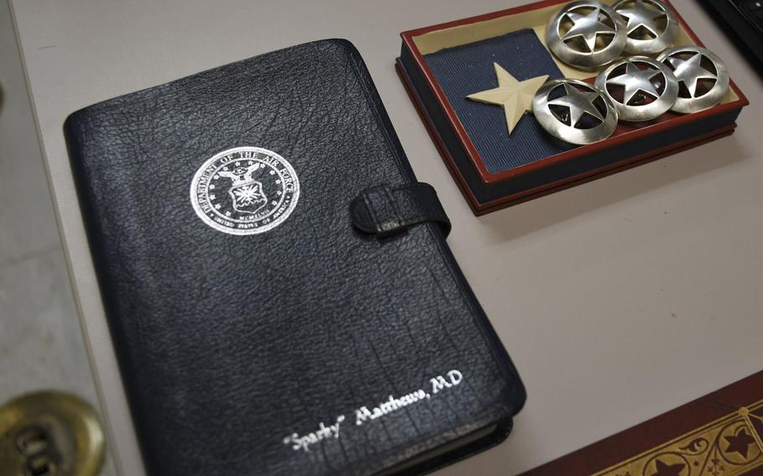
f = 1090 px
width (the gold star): 39mm
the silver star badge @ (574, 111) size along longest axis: 42mm
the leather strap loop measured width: 21mm
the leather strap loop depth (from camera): 493mm
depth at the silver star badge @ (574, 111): 536mm
